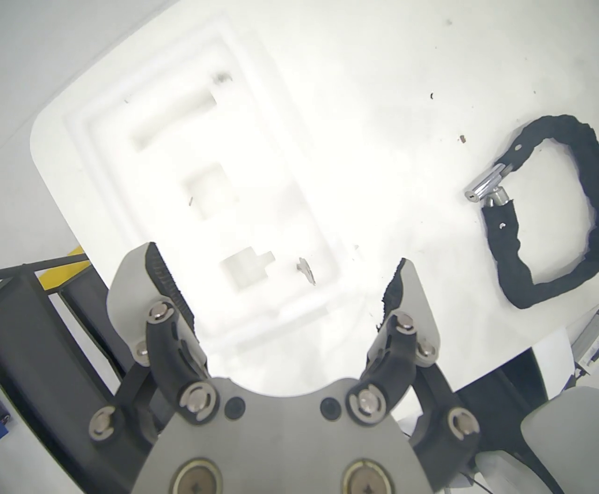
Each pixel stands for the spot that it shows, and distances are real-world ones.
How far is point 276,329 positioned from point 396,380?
22.3 centimetres

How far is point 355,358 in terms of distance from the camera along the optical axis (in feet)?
0.90

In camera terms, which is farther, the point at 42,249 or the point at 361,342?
the point at 42,249

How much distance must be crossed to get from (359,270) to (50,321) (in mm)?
719

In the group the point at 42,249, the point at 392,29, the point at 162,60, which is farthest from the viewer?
the point at 42,249

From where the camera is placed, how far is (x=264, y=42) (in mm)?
237

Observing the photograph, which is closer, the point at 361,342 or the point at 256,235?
the point at 256,235

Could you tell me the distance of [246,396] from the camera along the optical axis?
0.196 ft

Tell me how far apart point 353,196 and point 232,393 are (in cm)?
23.8

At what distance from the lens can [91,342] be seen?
2.943 ft

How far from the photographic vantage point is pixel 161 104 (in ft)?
0.71

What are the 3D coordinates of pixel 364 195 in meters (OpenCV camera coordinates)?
(0.089, -0.063, 0.255)

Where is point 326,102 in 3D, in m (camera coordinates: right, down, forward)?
(0.045, -0.165, 0.244)

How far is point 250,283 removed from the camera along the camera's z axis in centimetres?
23.5

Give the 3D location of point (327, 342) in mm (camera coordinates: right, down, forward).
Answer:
(51, 114, 274)

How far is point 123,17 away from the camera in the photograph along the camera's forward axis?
0.834ft

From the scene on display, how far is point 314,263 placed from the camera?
23.0 centimetres

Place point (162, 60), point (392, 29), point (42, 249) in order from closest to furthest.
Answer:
point (162, 60) < point (392, 29) < point (42, 249)

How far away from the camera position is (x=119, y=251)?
26.7 cm

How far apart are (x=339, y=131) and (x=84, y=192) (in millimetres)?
313

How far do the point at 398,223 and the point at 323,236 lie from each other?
0.10m

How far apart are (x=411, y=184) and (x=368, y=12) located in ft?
0.65
